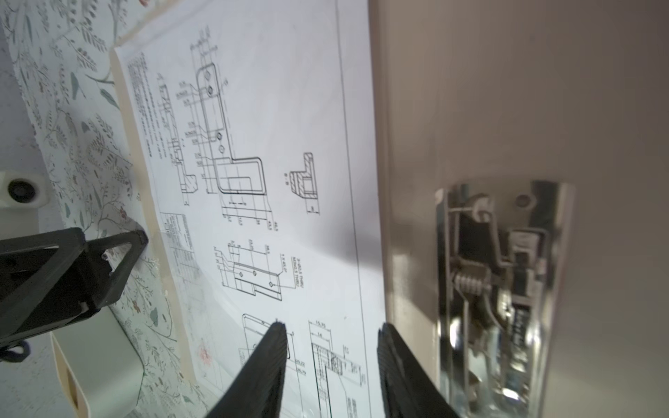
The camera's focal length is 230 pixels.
Q: Would a small pan to the left move the metal clip closer to the edge of the picture?
A: yes
Q: For the metal clip to be kept by the crop, which half of the frame should be trimmed off, left or right?
A: left
Q: To bring the camera into contact with one of the metal clip or the line drawing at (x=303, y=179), which needs more travel?
A: the line drawing
Q: At a constant speed, which of the metal clip or the line drawing would the camera reach later if heading straight for it?
A: the line drawing
